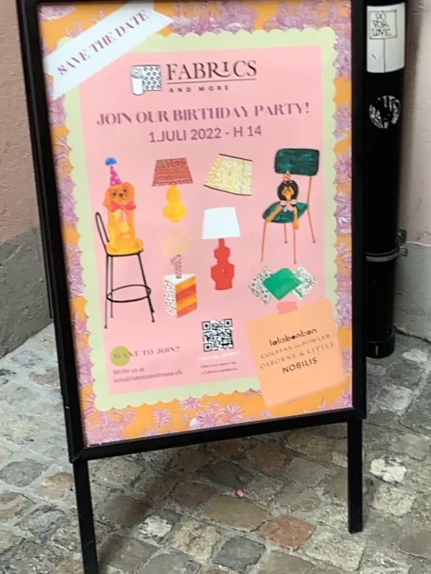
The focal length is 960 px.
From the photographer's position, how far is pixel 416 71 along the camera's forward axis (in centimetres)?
237

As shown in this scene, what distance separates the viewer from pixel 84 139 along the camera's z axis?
1.80 m

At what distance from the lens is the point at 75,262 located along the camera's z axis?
1824 millimetres

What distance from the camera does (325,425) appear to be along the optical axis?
2.46 meters

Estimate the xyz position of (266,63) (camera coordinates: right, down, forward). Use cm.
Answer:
(10, -42, 184)

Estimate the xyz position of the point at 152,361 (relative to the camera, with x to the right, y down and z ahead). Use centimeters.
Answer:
(-12, 15, 191)

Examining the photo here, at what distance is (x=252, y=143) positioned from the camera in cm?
187

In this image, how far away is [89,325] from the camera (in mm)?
1859

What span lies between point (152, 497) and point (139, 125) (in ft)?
2.87

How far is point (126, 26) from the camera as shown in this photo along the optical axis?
5.82 ft

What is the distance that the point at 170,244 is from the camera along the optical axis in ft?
6.15

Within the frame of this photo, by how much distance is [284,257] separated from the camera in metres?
1.93

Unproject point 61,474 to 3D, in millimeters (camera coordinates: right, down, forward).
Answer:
(-362, 445, 2268)
